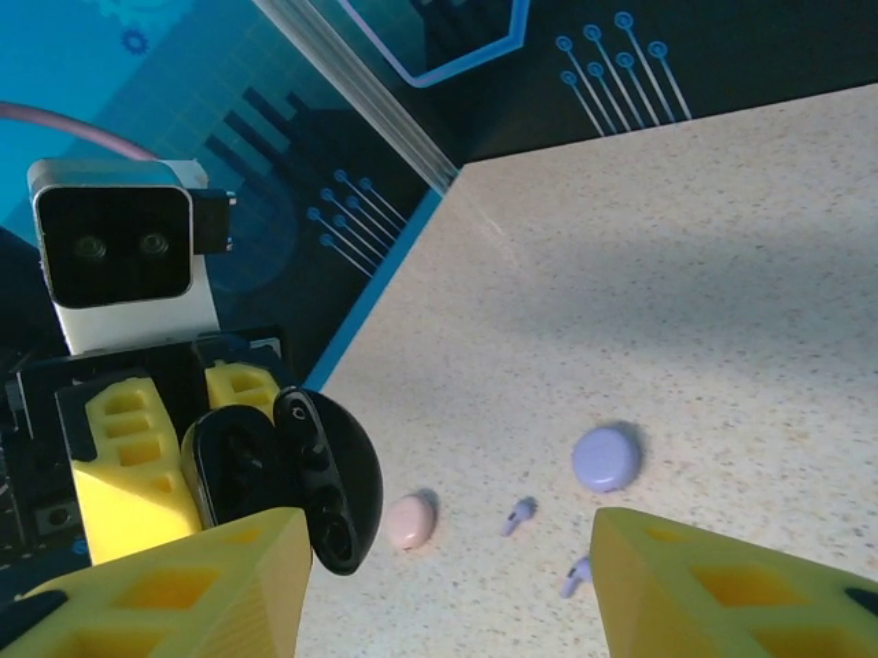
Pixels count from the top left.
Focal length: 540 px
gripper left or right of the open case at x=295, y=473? Right
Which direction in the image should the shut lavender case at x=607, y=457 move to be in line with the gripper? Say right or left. Left
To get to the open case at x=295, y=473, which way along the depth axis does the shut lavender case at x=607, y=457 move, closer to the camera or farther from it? Closer
